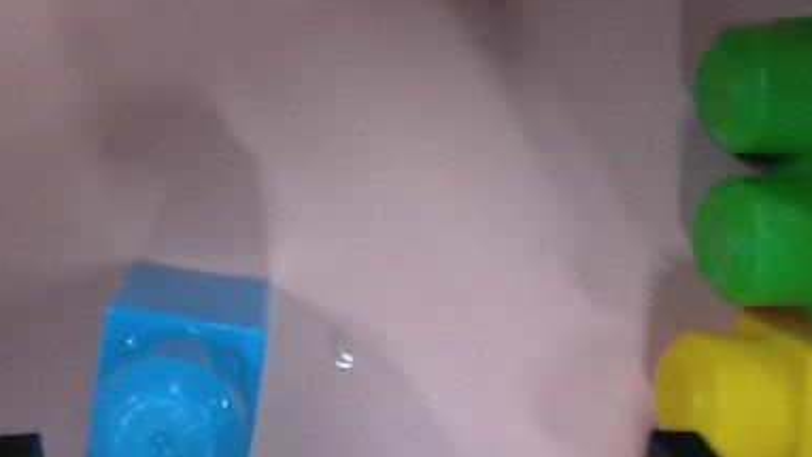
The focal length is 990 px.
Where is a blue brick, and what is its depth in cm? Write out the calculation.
Pixel: (185, 334)
Edge pixels: (89, 425), (249, 449)
Size in the image = sqrt((249 - 89)^2 + (449 - 425)^2) = 162 px
Actual size ≈ 2.9 cm
Distance = focal length * actual size / size in the image = 990 * 2.9 / 162 = 17.7 cm
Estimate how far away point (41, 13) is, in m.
0.23
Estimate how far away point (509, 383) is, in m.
0.23
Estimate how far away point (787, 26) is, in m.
0.21
